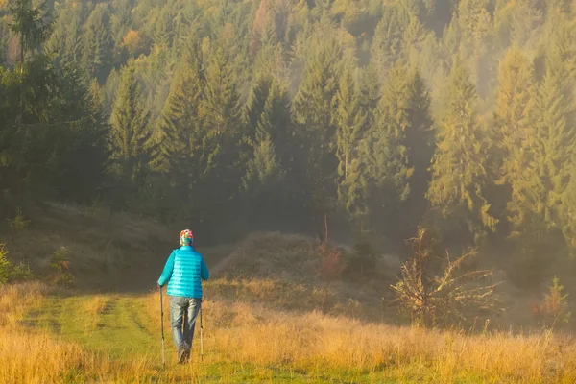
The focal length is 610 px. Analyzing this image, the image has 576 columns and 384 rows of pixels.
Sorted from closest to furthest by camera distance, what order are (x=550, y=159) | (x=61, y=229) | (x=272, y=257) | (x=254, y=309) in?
(x=254, y=309)
(x=61, y=229)
(x=272, y=257)
(x=550, y=159)

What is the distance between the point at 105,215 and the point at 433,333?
106ft

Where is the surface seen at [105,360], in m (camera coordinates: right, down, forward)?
(-2.82, 2.60, 9.34)

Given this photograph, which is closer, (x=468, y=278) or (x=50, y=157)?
(x=50, y=157)

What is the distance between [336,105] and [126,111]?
86.2 ft

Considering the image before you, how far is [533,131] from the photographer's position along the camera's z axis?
62.8 m

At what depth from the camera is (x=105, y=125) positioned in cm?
4622

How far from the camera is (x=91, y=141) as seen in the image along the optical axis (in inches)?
1638

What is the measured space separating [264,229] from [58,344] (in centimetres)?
4836

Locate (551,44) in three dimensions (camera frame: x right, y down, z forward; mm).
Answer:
(33183, -18556, 76312)

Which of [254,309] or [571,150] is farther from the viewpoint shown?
[571,150]

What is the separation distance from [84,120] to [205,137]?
24309mm

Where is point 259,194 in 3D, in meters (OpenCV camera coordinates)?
(-2.72, 0.23, 58.28)

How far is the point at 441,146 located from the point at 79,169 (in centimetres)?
3704

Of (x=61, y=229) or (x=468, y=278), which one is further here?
(x=468, y=278)

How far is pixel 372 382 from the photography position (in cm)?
888

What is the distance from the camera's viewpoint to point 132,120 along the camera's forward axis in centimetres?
5069

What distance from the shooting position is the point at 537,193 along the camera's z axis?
57.6 m

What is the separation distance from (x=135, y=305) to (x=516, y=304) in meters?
36.0

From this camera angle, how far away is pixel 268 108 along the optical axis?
202 feet

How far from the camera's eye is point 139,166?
48.8 metres

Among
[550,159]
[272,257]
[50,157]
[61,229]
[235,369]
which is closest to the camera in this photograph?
[235,369]

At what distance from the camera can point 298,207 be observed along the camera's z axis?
61.4 m
